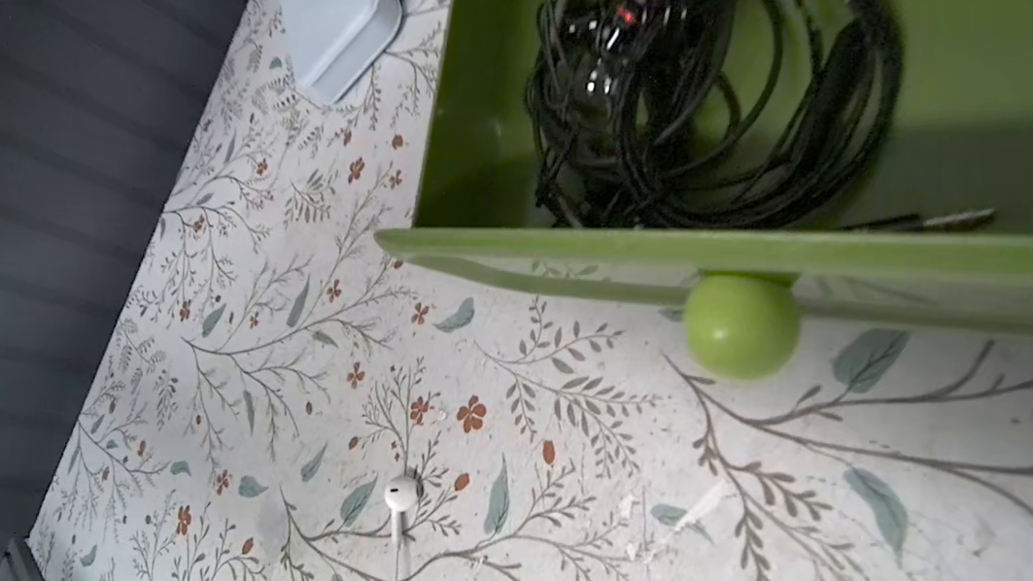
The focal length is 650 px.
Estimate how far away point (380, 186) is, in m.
0.416
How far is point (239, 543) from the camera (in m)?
0.399
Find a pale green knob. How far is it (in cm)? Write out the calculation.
Pixel: (742, 310)
Endpoints: (685, 326), (799, 326)
Size in the image = 799 - 685 = 114 px
Real size ≈ 2.2 cm
Distance = focal length * real size / size in the image = 650 * 2.2 / 114 = 12.5 cm
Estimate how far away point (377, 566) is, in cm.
32.2
